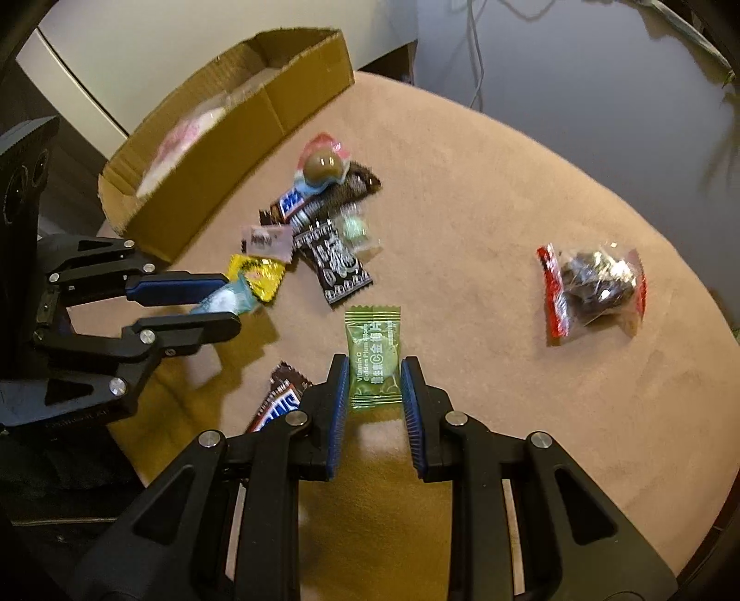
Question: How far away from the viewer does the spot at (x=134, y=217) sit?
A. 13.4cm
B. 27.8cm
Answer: A

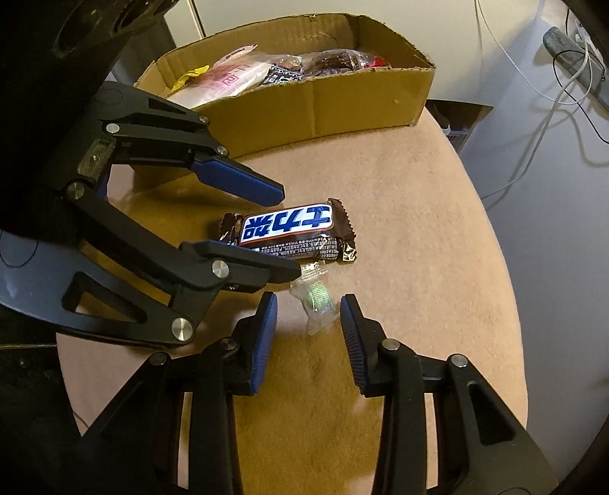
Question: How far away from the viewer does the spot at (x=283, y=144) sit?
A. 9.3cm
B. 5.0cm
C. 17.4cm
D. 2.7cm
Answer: C

